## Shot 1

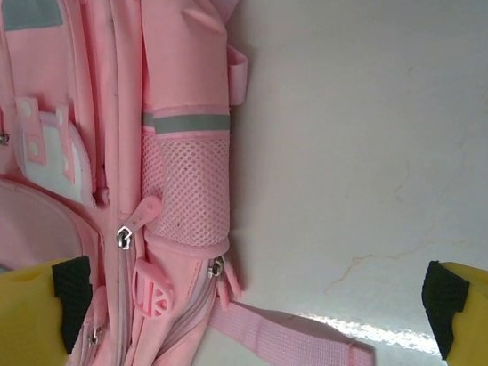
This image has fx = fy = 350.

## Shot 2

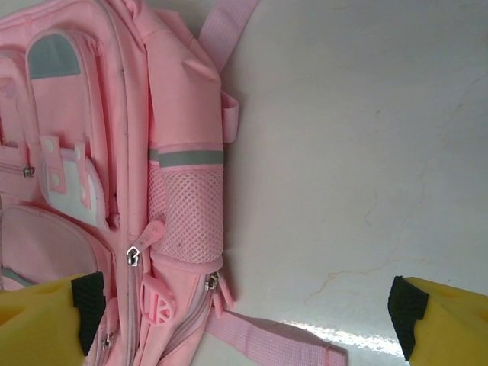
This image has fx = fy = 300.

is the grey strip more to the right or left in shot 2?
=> left
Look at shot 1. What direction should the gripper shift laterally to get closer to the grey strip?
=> left
